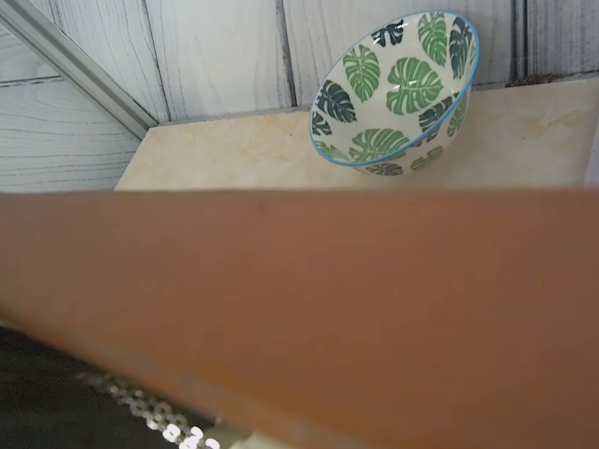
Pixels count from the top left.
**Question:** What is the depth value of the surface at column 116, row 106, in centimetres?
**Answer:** 57.1 centimetres or so.

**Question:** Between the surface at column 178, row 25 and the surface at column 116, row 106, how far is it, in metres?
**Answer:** About 0.169 metres, straight-line.

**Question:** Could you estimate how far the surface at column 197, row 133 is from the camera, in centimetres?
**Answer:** 53.3 centimetres, roughly.

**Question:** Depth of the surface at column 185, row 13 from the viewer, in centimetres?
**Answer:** The depth is 43.2 centimetres.

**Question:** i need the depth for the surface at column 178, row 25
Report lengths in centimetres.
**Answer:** It's 44.8 centimetres away.

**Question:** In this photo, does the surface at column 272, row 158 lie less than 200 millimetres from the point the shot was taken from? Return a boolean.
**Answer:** False

